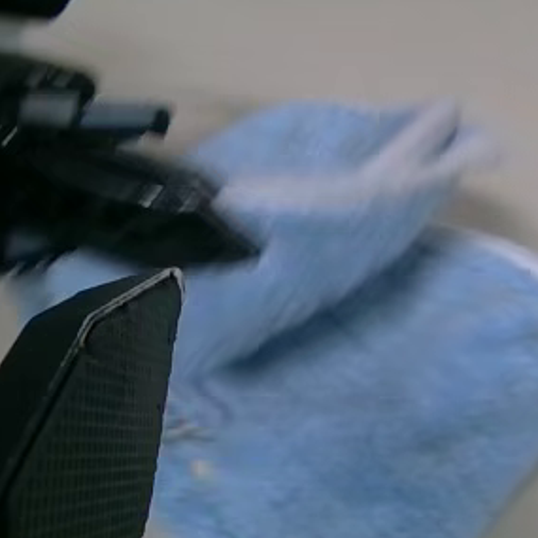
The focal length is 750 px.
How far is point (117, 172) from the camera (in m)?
0.179
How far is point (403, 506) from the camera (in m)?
0.194
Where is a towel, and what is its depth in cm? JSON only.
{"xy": [376, 376], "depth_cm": 22.7}
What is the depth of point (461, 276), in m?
0.259
